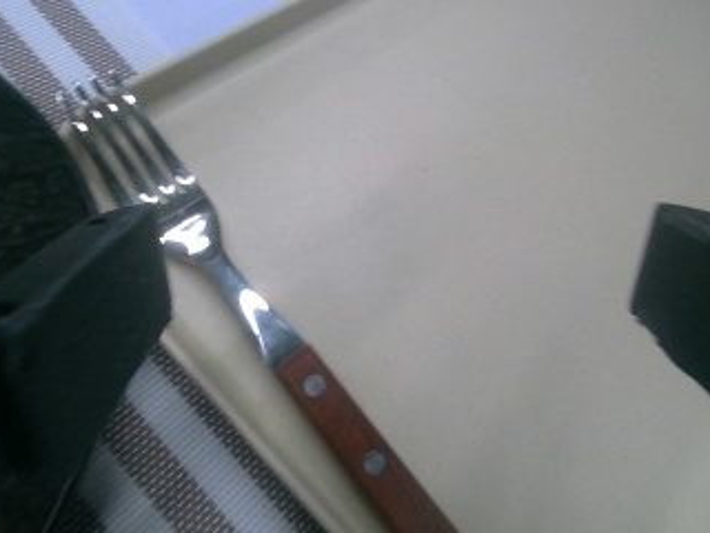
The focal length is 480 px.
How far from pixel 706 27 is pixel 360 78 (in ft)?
0.705

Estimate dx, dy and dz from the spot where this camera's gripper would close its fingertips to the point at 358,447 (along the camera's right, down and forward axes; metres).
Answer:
(-0.007, 0.057, 0.031)

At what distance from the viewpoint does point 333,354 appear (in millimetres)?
150

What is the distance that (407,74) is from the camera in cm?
19.7

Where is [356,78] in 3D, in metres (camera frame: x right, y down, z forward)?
(0.001, -0.074, 0.191)

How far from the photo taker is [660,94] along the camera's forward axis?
23.1 centimetres

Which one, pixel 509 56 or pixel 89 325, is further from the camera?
pixel 509 56

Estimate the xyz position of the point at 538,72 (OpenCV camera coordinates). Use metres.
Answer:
(0.083, -0.089, 0.216)

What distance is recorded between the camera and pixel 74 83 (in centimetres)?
17.1

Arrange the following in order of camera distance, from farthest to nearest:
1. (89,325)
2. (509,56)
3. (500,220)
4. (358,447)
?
1. (509,56)
2. (500,220)
3. (358,447)
4. (89,325)

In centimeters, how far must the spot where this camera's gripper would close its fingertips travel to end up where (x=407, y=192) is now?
7.5

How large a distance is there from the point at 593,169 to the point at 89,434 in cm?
20.4

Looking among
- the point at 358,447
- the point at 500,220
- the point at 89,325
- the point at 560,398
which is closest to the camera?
the point at 89,325

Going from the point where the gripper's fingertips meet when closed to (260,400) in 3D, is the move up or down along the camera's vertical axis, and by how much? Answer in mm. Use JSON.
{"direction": "down", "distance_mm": 43}

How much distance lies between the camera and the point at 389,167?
0.179 meters

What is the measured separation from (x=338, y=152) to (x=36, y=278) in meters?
0.125

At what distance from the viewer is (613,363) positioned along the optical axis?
171 millimetres

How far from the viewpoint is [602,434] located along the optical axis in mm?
160

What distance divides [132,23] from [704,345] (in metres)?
0.207

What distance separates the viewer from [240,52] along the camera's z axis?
18.4 centimetres

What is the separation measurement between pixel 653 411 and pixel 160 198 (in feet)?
0.605

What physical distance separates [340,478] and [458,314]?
65mm

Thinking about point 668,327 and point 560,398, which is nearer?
point 668,327

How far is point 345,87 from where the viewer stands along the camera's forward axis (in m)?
0.188

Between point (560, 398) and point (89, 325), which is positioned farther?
point (560, 398)

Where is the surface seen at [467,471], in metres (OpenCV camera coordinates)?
(0.034, 0.063, 0.146)

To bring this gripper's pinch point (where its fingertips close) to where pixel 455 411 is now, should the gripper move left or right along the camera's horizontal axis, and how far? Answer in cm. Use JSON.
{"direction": "right", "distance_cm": 2.4}
